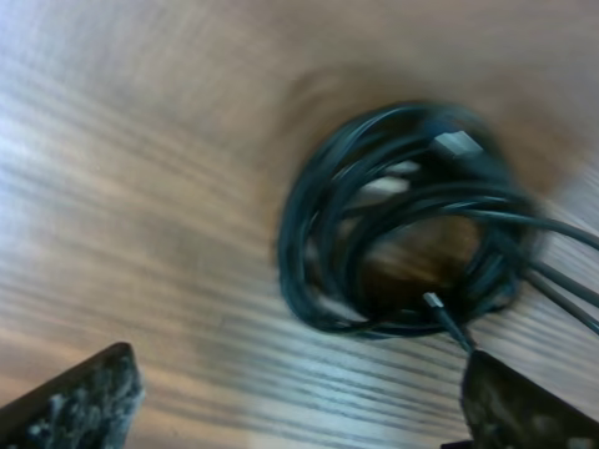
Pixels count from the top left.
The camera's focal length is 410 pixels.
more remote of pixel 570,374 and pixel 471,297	Pixel 570,374.
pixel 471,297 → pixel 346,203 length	7.7 centimetres.
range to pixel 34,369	15.8 centimetres.
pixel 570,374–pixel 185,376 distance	21.8 centimetres.
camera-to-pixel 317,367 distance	18.8 centimetres.
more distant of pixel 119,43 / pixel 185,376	Pixel 185,376.
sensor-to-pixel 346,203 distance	15.3 centimetres.
